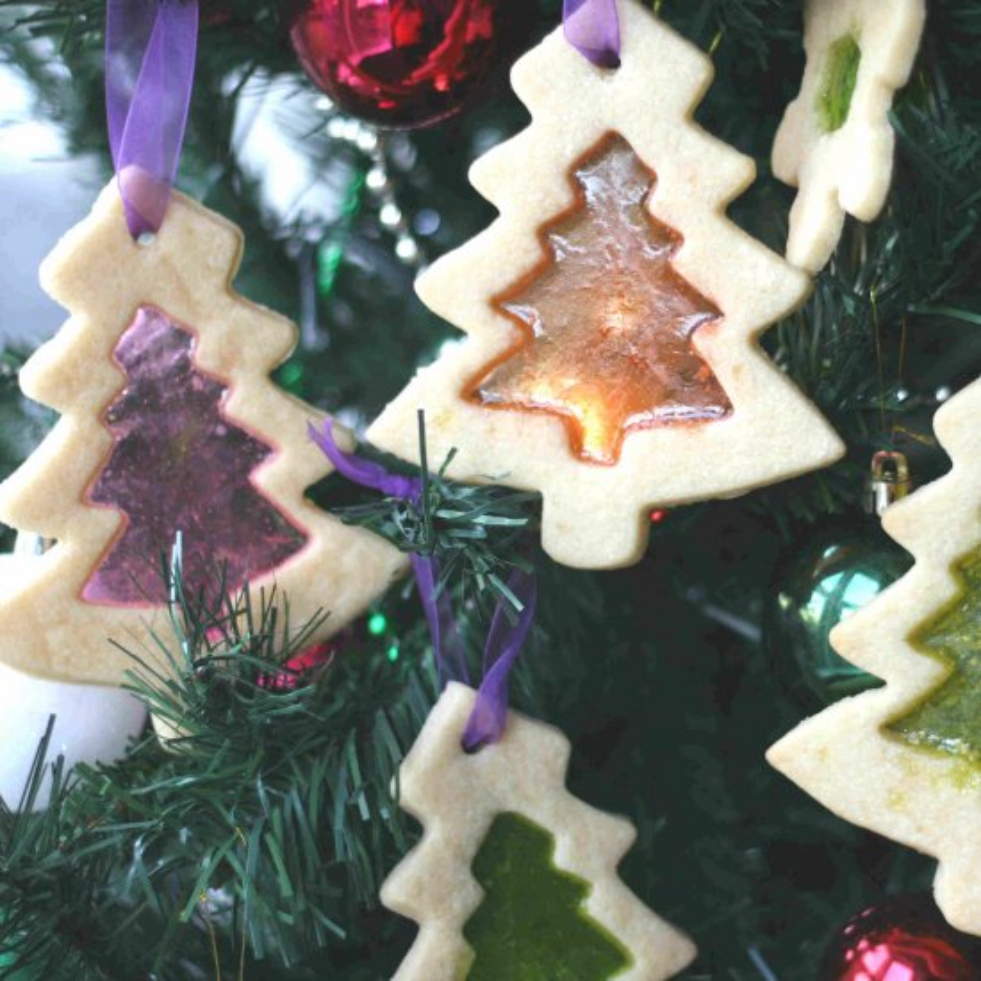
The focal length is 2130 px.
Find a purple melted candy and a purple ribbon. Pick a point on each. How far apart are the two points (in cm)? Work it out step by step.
Purple melted candy: pixel (179, 478), depth: about 36.7 cm
Purple ribbon: pixel (441, 605), depth: about 37.0 cm
Difference in the image plane: about 5.0 cm
Depth difference = 37.0 - 36.7 = 0.3 cm
Straight-line distance = sqrt(difference in the image plane^2 + depth difference^2) = sqrt(5.0^2 + 0.3^2) = 5.0 cm
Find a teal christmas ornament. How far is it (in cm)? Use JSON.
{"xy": [832, 591], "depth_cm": 36.1}
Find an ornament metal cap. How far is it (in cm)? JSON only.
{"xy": [887, 480], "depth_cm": 36.1}
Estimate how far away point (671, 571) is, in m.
0.416
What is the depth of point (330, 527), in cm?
36.9
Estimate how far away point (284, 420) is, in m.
0.366
